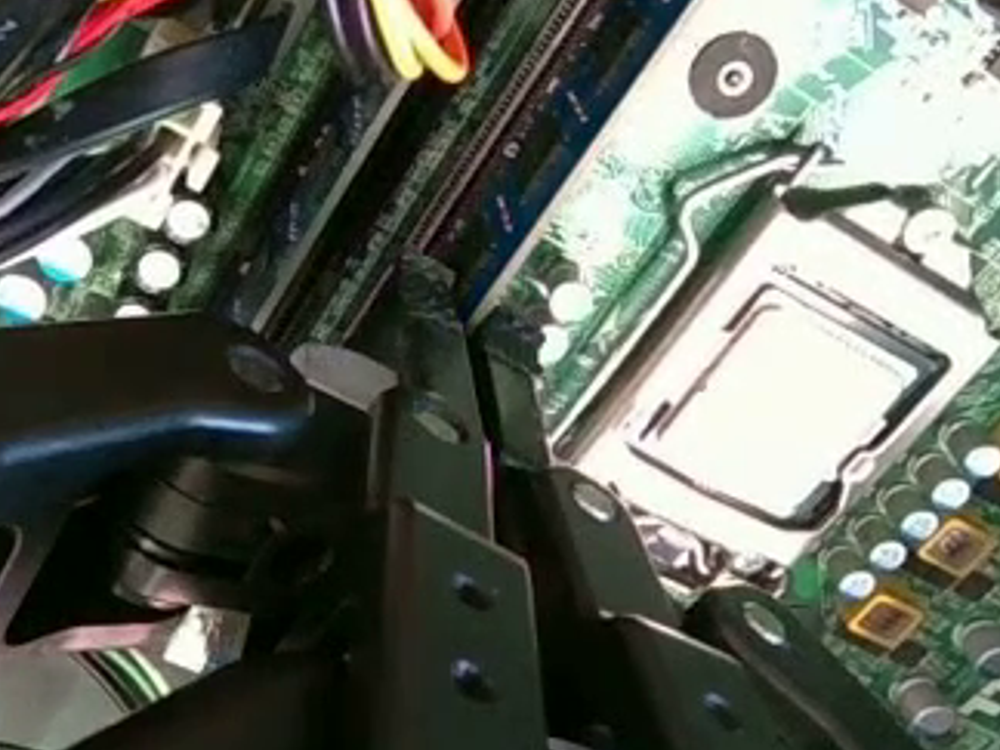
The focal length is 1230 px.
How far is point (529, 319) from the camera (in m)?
0.18
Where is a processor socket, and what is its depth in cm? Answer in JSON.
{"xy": [779, 387], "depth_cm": 18.7}
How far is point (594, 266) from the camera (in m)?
0.18
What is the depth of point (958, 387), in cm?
18.8
